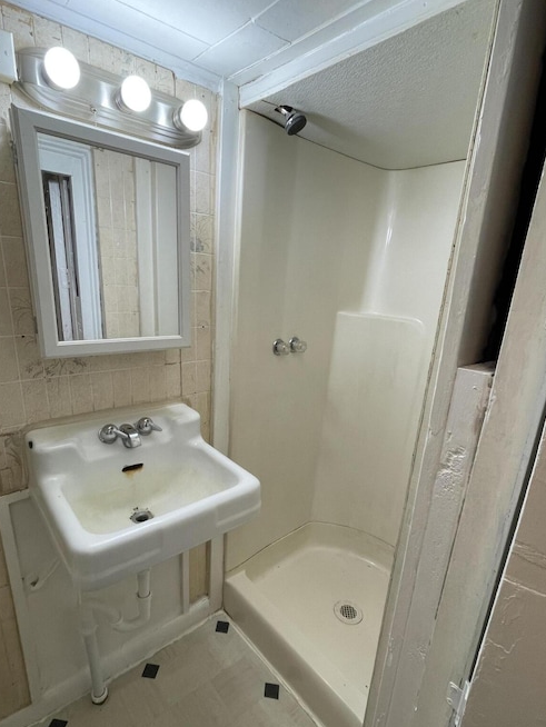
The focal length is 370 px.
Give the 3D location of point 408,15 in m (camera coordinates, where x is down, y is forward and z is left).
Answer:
(-0.69, 0.83, -0.27)

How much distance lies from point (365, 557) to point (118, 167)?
197 cm

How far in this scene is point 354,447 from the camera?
187 cm

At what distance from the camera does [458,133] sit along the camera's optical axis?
1.33 m

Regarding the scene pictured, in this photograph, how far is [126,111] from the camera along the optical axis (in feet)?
3.38

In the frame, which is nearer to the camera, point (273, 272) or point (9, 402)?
point (9, 402)

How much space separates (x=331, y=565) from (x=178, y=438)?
1.18 meters

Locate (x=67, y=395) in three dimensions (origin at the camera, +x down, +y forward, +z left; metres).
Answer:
(0.10, 1.04, 0.60)

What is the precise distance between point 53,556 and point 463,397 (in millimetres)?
1215

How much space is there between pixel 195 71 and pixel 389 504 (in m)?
1.85

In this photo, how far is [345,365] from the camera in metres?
1.83

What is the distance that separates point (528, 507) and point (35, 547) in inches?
48.9

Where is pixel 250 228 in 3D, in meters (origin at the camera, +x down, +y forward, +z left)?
(-0.45, 1.33, 0.08)

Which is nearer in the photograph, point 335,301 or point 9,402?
point 9,402

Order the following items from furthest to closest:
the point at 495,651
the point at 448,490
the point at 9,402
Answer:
1. the point at 9,402
2. the point at 448,490
3. the point at 495,651

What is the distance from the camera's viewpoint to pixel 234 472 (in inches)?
42.8

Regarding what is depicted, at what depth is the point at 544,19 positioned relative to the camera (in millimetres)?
460

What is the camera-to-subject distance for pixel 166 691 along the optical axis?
1.23 m

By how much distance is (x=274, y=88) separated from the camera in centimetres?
110

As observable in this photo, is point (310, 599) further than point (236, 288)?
Yes

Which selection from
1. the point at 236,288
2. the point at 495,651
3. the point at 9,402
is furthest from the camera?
the point at 236,288

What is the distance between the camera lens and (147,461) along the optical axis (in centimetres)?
115

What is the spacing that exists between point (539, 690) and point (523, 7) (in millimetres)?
709
